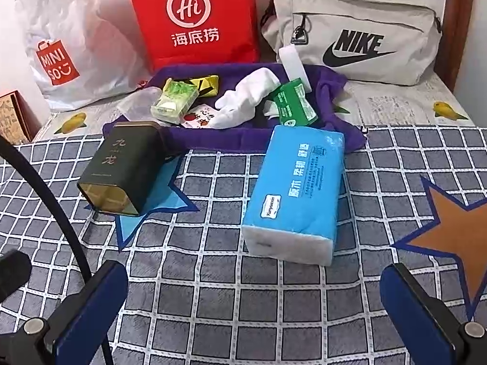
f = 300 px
Operator: Which horizontal direction in the image must a gripper holding the light green packet at (174, 99) go to deliver it to the beige Nike pouch, right or left?
Robot: Right
Operator: After turning the printed photo 180 degrees, which side of the green tissue packet at (294, 102) is the light green packet at (174, 99) on, right or left?
Robot: Right
Operator: Would the blue tissue pack lead if the beige Nike pouch and the blue tissue pack got reeled in toward the camera together?
Robot: Yes
